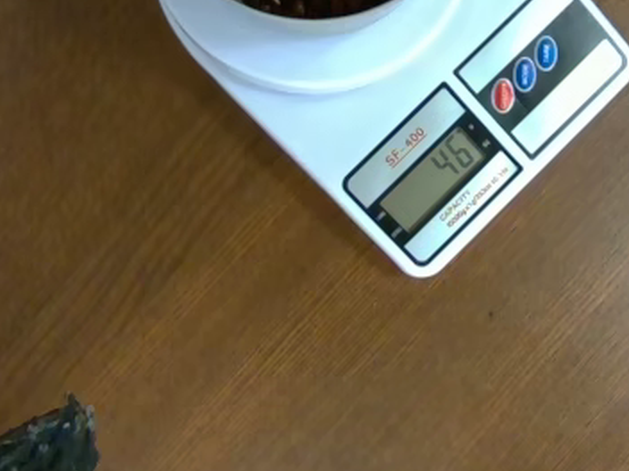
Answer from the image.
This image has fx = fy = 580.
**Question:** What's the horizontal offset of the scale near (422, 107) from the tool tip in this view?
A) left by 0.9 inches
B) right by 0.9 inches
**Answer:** B

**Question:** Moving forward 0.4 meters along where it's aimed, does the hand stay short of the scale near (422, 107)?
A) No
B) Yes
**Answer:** A

